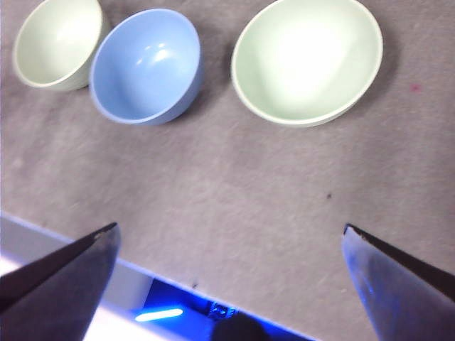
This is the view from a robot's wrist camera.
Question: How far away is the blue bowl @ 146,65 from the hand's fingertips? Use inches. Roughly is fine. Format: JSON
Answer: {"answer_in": 13}

